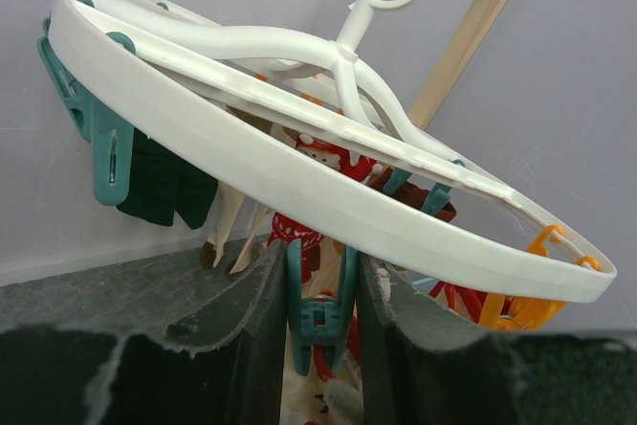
tool tip to the teal clip at x=321, y=322 ... 2.8 cm
